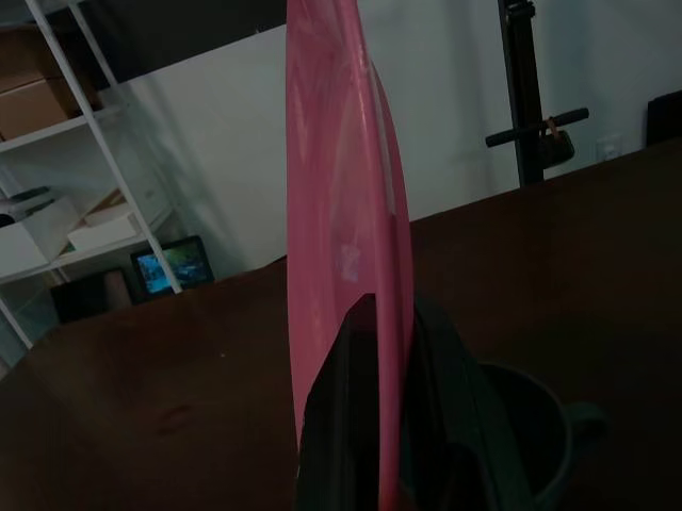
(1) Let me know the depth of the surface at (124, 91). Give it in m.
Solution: Roughly 1.167 metres.
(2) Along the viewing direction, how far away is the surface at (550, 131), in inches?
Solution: I'd estimate 39.0 inches.
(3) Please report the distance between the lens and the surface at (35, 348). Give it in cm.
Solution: The camera is 59.4 centimetres from the surface at (35, 348).
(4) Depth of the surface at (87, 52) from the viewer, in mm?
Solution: That's 1107 millimetres.
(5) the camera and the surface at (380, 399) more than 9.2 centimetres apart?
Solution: Nope
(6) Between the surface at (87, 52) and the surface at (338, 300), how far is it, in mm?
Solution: Approximately 1254 millimetres.
